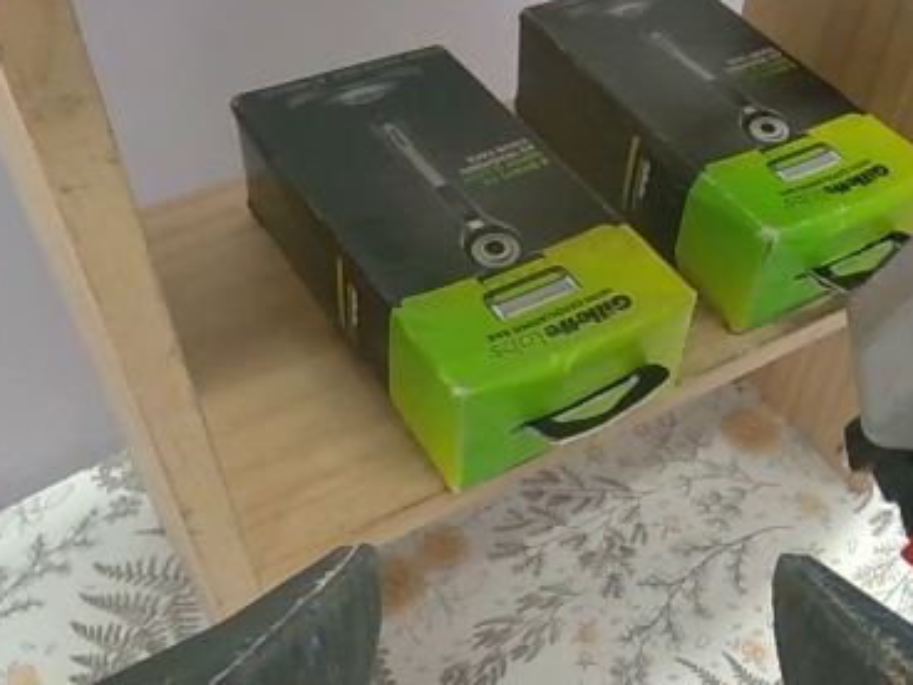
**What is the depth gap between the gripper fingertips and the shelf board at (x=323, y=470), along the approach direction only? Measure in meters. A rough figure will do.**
0.13 meters

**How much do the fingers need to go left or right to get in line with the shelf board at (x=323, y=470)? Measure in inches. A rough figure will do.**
left 4 inches

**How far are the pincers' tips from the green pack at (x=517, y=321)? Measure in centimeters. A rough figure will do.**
19 centimeters

